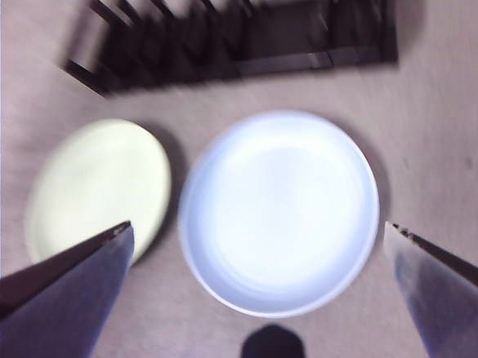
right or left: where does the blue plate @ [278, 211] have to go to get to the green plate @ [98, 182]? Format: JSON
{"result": "left"}
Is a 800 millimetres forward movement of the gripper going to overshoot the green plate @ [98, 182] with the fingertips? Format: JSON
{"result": true}
